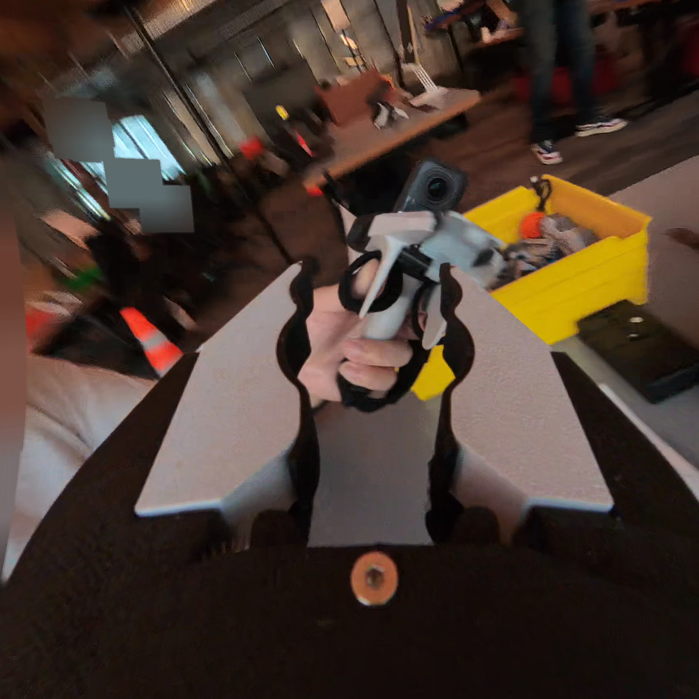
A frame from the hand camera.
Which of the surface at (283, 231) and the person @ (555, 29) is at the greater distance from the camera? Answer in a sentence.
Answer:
Between the surface at (283, 231) and the person @ (555, 29), the object deeper in the scene is the surface at (283, 231).
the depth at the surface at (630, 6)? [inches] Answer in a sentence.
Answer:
The depth of the surface at (630, 6) is 68.3 inches.
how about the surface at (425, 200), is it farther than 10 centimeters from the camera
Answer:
yes
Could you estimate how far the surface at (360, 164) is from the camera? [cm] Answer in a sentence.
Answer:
The estimated depth of the surface at (360, 164) from the camera is 149.9 centimeters.
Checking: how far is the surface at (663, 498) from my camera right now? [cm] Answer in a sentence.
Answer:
The estimated depth of the surface at (663, 498) from the camera is 6.3 centimeters.
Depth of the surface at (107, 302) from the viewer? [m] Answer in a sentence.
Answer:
Looking through the camera, the surface at (107, 302) is about 2.852 meters away.
